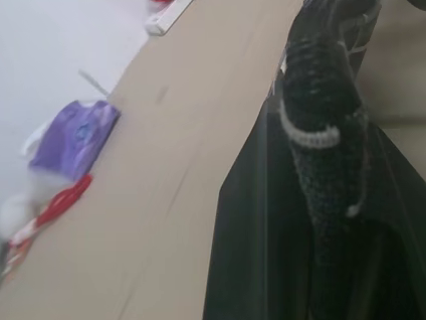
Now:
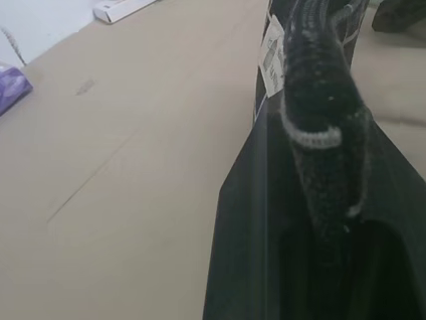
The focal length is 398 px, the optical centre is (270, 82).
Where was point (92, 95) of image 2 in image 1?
[169, 99]
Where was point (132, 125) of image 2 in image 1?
[209, 112]
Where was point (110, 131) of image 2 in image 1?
[193, 123]
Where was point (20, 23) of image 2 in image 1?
[90, 62]
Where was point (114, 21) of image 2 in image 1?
[165, 31]
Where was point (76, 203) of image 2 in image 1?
[186, 190]
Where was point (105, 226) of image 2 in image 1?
[215, 200]
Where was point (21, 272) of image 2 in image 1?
[163, 254]
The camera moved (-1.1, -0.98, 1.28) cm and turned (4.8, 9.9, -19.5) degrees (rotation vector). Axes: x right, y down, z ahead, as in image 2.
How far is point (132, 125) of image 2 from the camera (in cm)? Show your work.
Match in image 1: (209, 112)
Lens distortion: small
Without the rotation = (209, 112) rotated by (-4.8, -9.9, 19.5) degrees = (124, 112)
Parallax in y = 112 - 125 = -13 px
Pixels from centre = 112 - 82 = 30 px
Depth = (focal length × move down - pixels from centre × move ahead) / parallax = (398 × (-0.98) - 30 × 1.28) / (-13) = (-390.04 - 38.4) / (-13) = -428.44 / (-13) = 33.0 cm
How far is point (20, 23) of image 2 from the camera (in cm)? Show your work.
Match in image 1: (90, 62)
Lens distortion: small
Without the rotation = (90, 62) rotated by (-4.8, -9.9, 19.5) degrees = (16, 18)
Parallax in y = 18 - 23 = -5 px, too small to triangulate
Depth by eye ≈ 61.1 cm
